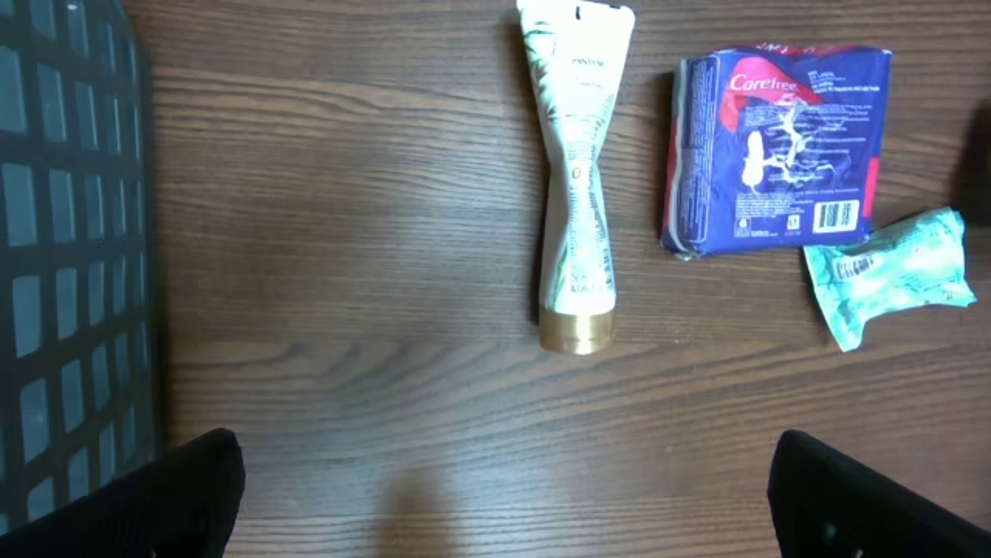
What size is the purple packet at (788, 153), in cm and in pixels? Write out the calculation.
True size ≈ 12.6 cm
Opposite edges: (671, 143), (878, 161)
Size in pixels = √((878 - 671)² + (161 - 143)²) = 208 px
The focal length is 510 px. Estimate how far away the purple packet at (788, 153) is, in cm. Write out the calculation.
Distance = focal length × true size / size in pixels = 510 × 12.6 / 208 = 30.9 cm
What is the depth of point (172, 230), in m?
0.30
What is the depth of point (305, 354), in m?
0.32
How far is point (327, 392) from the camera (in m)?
0.33
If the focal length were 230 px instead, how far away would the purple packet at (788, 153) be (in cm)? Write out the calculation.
Distance = focal length × true size / size in pixels = 230 × 12.6 / 208 = 13.9 cm
